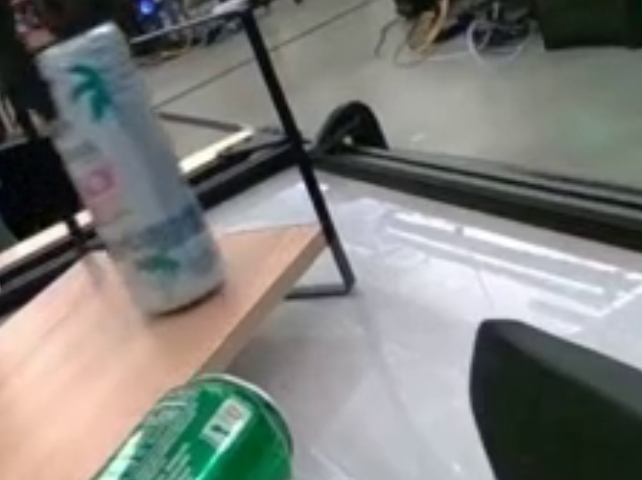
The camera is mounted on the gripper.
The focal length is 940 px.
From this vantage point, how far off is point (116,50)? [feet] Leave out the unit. 1.6
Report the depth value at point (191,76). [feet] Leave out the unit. 13.6
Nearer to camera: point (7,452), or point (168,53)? point (7,452)
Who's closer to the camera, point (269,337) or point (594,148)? point (269,337)
